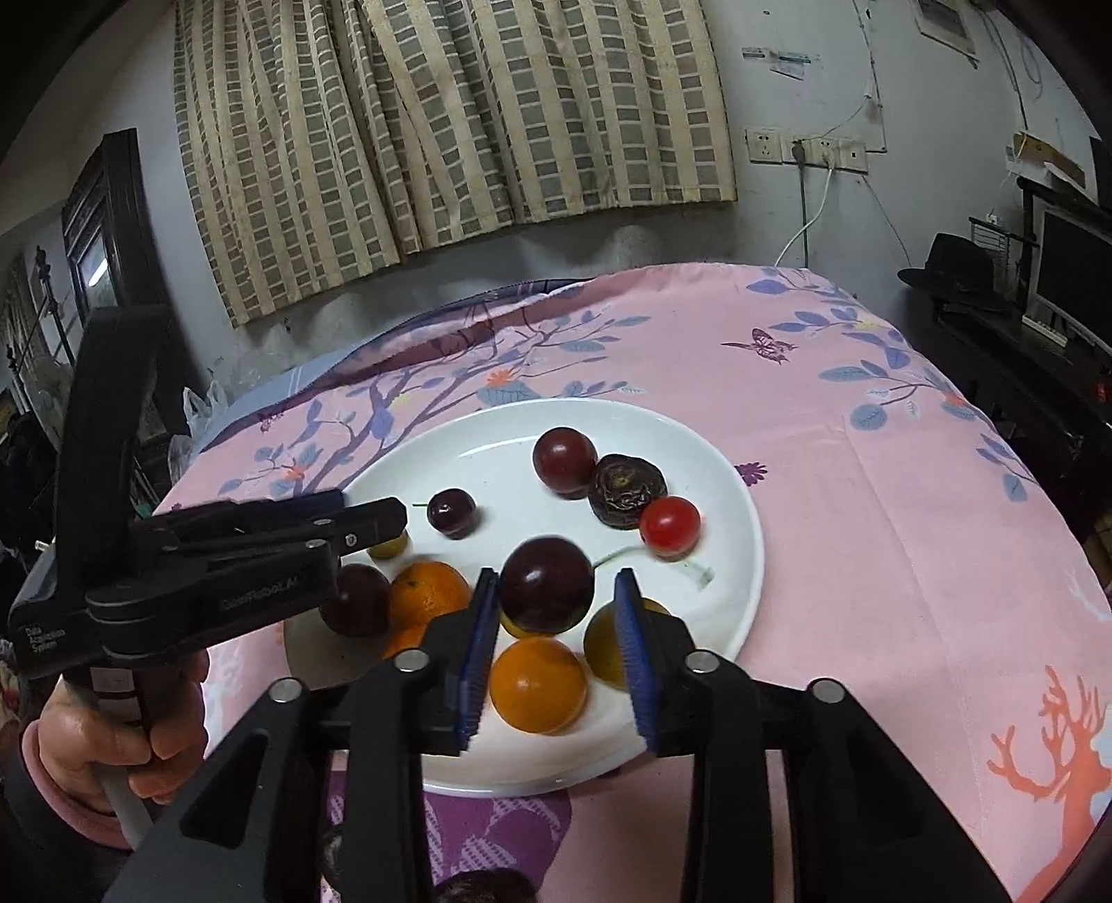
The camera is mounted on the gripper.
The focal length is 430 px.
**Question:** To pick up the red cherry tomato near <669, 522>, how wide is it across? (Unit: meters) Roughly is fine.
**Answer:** 0.03 m

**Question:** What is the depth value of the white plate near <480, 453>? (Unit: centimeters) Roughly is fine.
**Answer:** 30 cm

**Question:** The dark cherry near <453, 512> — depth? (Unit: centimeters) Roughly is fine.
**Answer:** 24 cm

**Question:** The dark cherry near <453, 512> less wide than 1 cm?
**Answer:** no

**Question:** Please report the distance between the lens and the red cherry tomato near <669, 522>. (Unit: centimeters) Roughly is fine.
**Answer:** 20 cm

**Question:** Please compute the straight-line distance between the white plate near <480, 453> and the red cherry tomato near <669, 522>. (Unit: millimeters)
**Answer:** 155 mm

